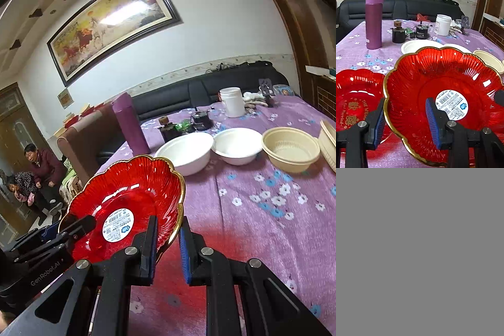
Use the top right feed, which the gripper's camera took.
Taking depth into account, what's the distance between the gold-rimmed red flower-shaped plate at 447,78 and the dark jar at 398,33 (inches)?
15
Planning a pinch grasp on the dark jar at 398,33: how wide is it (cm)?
6
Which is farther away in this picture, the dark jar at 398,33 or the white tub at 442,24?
white tub
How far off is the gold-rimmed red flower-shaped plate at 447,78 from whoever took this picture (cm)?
17
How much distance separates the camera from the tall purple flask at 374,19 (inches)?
15
